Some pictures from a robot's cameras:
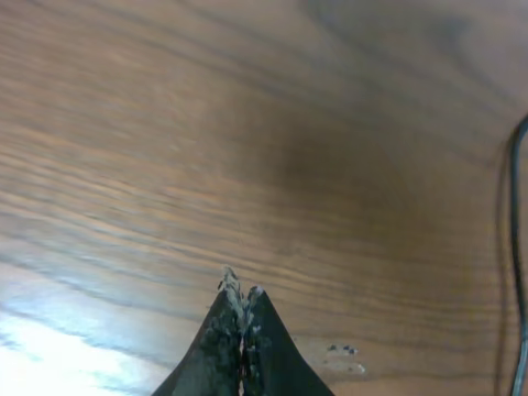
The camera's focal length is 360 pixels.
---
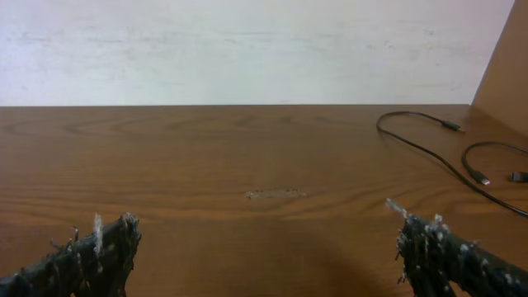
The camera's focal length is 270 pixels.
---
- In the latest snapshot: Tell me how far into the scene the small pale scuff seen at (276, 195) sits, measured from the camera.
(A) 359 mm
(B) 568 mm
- (A)
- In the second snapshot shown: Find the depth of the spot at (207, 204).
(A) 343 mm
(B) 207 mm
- (A)
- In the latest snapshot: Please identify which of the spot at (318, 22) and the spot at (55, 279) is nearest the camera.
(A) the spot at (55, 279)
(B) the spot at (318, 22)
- (A)
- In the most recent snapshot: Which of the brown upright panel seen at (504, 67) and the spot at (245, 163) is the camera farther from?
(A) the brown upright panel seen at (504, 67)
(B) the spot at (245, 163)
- (A)
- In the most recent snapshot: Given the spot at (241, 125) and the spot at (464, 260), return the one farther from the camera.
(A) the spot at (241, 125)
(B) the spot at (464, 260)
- (A)
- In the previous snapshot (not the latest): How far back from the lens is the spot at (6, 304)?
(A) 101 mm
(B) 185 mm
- (B)
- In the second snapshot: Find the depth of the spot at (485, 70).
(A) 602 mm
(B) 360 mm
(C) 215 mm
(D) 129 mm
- (A)
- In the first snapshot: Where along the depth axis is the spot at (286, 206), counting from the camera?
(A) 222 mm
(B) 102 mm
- (A)
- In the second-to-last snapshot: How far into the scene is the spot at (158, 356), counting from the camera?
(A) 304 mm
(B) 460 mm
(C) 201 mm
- (C)
